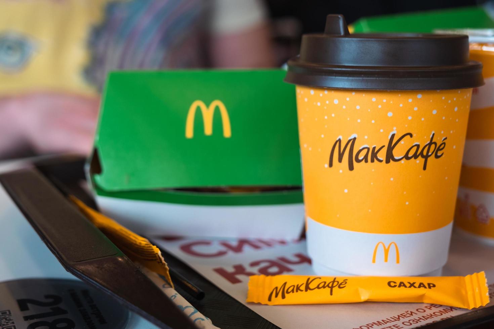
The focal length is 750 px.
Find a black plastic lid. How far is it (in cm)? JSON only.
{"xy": [382, 60], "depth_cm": 31.1}
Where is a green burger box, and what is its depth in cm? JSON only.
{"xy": [200, 154], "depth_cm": 40.2}
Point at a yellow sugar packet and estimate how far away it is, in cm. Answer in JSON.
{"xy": [369, 289], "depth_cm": 32.5}
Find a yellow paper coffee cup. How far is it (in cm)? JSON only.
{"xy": [381, 147], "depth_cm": 31.9}
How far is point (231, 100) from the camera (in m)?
0.402
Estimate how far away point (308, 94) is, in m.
0.331
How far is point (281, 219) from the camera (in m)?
0.404
